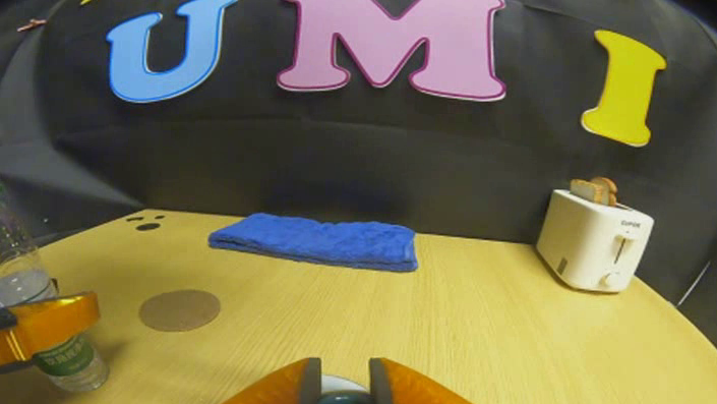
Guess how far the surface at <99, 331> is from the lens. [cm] approximately 24.7 cm
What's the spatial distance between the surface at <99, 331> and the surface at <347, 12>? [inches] approximately 25.9 in
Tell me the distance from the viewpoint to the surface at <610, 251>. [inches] approximately 14.8 in
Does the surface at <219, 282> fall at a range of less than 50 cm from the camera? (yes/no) yes
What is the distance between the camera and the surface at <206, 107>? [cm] approximately 59.0 cm
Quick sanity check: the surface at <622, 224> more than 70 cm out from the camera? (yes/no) no
